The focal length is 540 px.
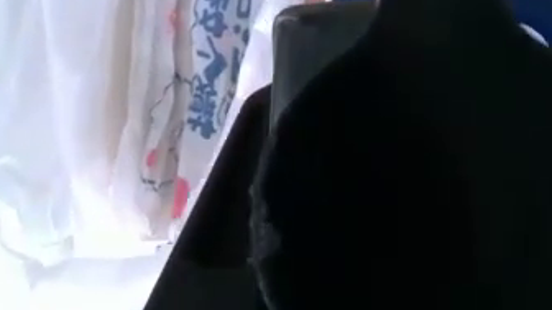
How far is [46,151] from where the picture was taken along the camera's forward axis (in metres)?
0.35

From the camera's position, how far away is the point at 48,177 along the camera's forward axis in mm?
349

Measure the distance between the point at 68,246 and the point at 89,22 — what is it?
0.461ft

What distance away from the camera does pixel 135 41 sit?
0.36m

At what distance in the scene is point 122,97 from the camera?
37.1 cm

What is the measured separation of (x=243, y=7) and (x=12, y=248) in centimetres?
19.0

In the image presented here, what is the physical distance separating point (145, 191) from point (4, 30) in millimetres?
128

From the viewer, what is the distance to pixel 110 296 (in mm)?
287

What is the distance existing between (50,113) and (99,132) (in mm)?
34

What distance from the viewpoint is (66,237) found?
13.67 inches

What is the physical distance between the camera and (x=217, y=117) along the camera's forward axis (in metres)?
0.33

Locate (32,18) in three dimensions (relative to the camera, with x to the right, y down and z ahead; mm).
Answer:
(-139, -79, 317)

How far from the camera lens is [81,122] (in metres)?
0.36

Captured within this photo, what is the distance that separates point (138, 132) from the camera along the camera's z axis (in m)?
0.37

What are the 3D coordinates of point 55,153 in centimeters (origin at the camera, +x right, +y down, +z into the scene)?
(-14.0, -0.2, 35.5)

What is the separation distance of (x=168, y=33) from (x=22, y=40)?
84 mm

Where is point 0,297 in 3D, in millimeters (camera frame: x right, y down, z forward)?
(-145, 76, 301)
